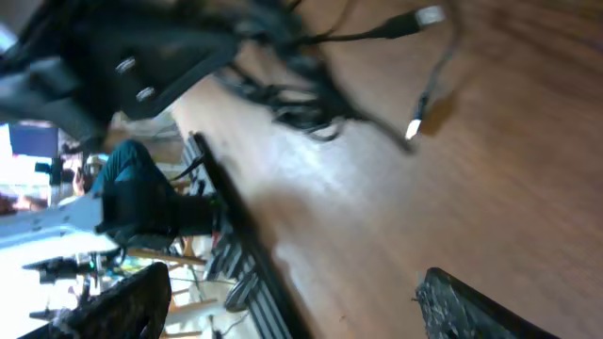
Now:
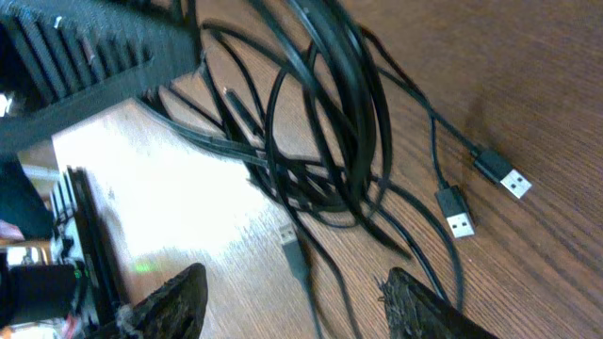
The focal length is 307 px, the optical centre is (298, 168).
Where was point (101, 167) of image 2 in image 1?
[213, 127]
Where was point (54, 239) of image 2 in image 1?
[192, 185]
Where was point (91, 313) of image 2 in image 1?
[228, 227]
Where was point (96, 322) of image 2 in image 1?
[231, 232]
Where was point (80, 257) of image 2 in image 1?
[213, 191]
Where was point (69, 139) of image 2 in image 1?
[186, 115]
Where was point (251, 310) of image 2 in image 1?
[347, 195]
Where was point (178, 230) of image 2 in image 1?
[280, 153]
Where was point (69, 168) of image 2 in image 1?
[190, 133]
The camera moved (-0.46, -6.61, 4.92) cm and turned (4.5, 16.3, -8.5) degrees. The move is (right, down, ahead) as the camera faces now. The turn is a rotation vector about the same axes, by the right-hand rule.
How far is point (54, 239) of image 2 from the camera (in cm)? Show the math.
Match in image 1: (192, 185)
Lens distortion: small
With the camera's turn undone = (192, 185) rotated by (-4.5, -16.3, 8.5) degrees = (76, 188)
Disparity in y = 188 - 239 = -51 px
Pixels from centre = 188 - 168 = 20 px
Depth = (focal length * move down - pixels from centre * move ahead) / disparity = (307 * (-6.61) - 20 * 4.92) / (-51) = (-2029.27 - 98.4) / (-51) = -2127.67 / (-51) = 41.7 cm
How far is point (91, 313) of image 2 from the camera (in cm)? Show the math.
Match in image 1: (228, 227)
Lens distortion: small
With the camera's turn undone = (228, 227) rotated by (-4.5, -16.3, 8.5) degrees = (113, 242)
Disparity in y = 242 - 313 = -71 px
Pixels from centre = 242 - 168 = 74 px
Depth = (focal length * move down - pixels from centre * move ahead) / disparity = (307 * (-6.61) - 74 * 4.92) / (-71) = (-2029.27 - 364.08) / (-71) = -2393.35 / (-71) = 33.7 cm
